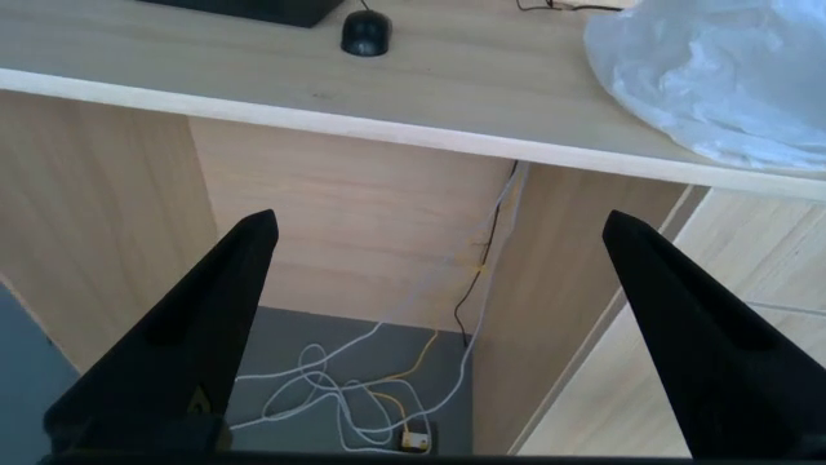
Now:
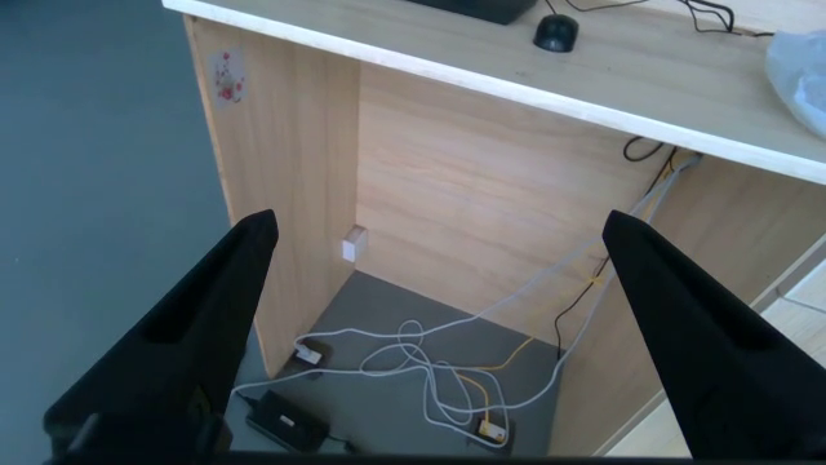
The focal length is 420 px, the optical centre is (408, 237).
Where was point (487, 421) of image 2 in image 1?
[408, 432]
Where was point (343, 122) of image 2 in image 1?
[170, 152]
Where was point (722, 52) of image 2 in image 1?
[546, 32]
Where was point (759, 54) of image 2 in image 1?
[579, 32]
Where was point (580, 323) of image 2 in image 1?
[480, 308]
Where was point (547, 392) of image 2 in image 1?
[462, 384]
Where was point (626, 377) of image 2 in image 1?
[524, 367]
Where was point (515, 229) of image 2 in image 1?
[395, 231]
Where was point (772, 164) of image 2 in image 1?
[599, 165]
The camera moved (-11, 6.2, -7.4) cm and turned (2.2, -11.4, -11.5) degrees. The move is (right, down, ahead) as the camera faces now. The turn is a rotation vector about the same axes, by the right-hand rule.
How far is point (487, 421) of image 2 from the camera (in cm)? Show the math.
Match in image 1: (408, 432)
Lens distortion: small
With the camera's turn undone = (408, 432) rotated by (-2.2, 11.4, 11.5) degrees = (451, 459)
Shift in y = 459 - 421 = 38 px
Pixels from centre = 459 - 237 = 222 px
Depth = (focal length * move down - pixels from centre * move ahead) / shift = (420 * 6.2 - 222 * (-7.4)) / 38 = (2604 - (-1642.8)) / 38 = 4246.8 / 38 = 111.8 cm
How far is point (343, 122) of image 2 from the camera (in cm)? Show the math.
Match in image 1: (170, 152)
Lens distortion: small
With the camera's turn undone = (170, 152) rotated by (-2.2, 11.4, 11.5) degrees = (289, 141)
Shift in x = 289 - 343 = -54 px
Pixels from centre = 289 - 408 = -119 px
Depth = (focal length * move right - pixels from centre * move ahead) / shift = (420 * (-11) - (-119) * (-7.4)) / (-54) = (-4620 - 880.6) / (-54) = -5500.6 / (-54) = 101.9 cm
